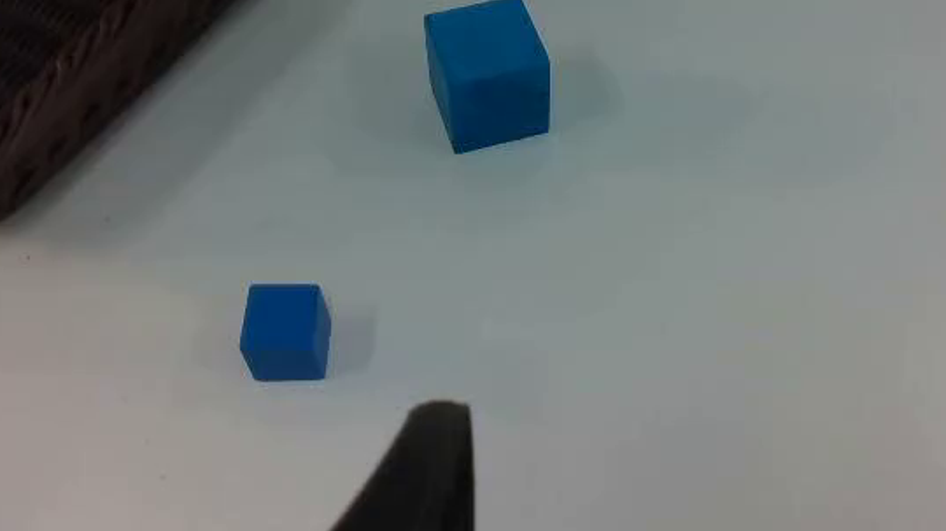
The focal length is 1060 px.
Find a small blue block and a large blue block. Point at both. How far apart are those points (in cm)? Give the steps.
Small blue block: pixel (286, 332), depth ≈ 42.4 cm
Large blue block: pixel (486, 74), depth ≈ 48.5 cm
Gap across the image ≈ 13.4 cm
Depth gap = 48.5 - 42.4 = 6.1 cm
Distance = sqrt(gap across the image^2 + depth gap^2) = sqrt(13.4^2 + 6.1^2) = 14.7 cm
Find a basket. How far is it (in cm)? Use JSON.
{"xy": [65, 67], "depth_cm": 46.7}
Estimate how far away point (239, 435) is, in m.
0.43
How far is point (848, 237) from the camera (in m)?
0.48
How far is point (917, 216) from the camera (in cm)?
49.1
